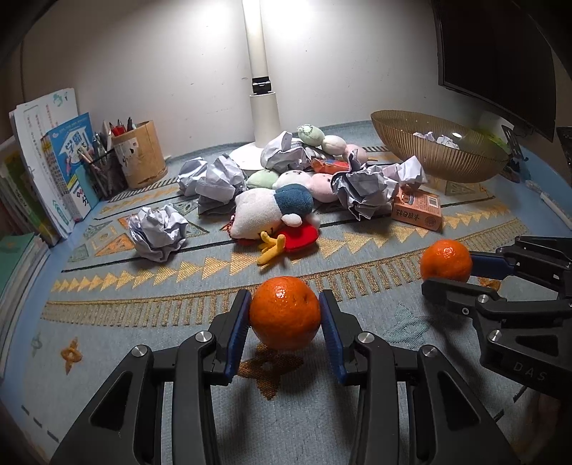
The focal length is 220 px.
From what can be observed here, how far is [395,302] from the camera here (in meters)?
0.14

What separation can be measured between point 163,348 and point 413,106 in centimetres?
63.4

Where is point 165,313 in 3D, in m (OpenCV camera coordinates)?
(-0.098, 0.062, 0.155)

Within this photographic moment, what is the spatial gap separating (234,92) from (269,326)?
1.413ft

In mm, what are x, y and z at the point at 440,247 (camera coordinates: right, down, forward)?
(103, 6, 117)

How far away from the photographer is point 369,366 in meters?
0.06

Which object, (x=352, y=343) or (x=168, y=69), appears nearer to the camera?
(x=352, y=343)

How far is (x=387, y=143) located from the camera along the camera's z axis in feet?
0.96

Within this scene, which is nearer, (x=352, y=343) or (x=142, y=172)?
(x=352, y=343)

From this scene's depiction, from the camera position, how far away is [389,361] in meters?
0.06

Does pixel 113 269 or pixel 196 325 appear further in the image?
pixel 113 269

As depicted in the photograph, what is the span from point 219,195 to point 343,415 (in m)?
0.22

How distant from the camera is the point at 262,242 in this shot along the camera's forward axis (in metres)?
0.21

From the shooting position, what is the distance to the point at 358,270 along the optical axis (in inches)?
6.76

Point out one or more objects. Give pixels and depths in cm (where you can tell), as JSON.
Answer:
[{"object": "dark monitor", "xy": [501, 54]}, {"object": "white lamp post", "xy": [263, 107], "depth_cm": 32.2}, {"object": "orange mandarin", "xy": [284, 312], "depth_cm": 9.8}]

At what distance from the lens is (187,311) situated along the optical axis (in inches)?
6.17

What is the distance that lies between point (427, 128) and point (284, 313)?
1.620 feet

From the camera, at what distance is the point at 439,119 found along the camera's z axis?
1.131ft
